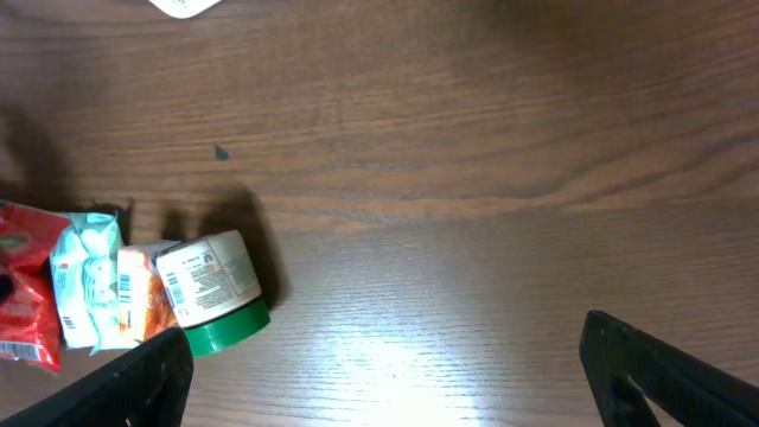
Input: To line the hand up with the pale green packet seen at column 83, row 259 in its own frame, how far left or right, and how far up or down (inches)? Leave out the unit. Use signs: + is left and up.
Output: +10.4, -4.3
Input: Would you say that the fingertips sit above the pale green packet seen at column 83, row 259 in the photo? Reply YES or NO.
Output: NO
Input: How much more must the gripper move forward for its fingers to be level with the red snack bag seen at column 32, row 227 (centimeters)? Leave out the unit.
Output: 23.1
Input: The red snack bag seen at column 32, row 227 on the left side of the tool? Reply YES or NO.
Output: YES
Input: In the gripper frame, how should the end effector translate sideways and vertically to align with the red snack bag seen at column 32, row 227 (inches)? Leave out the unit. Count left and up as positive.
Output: +12.2, -3.3
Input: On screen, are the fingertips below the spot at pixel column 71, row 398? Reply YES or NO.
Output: NO
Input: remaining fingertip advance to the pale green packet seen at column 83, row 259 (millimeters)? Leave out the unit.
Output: 220
